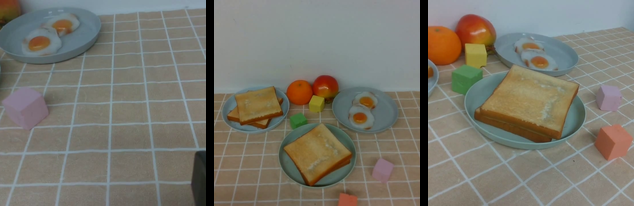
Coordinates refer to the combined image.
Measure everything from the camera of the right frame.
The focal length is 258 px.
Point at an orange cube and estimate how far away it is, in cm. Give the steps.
Location: (613, 141)
Opposite edges: (600, 128), (626, 154)
Span in the image = sqrt((626 - 600)^2 + (154 - 128)^2) = 37 px
Real span: about 5.4 cm
Depth = focal length * real span / span in the image = 258 * 5.4 / 37 = 37.7 cm
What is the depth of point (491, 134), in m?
0.328
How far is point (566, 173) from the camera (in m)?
0.327
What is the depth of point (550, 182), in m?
0.309
